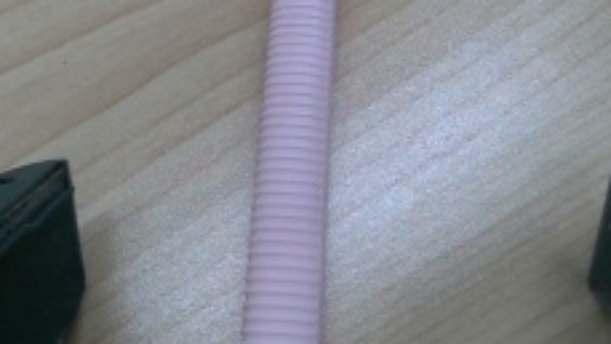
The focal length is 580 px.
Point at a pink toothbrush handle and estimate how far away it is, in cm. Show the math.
Pixel: (292, 126)
Edges: (263, 120), (330, 123)
Apparent size = sqrt((330 - 263)^2 + (123 - 120)^2) = 67 px
Actual size: about 1.2 cm
Distance = focal length * actual size / apparent size = 580 * 1.2 / 67 = 10.4 cm
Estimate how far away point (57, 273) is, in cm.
8.1
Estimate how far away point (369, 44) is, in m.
0.118
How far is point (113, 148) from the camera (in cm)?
10.8
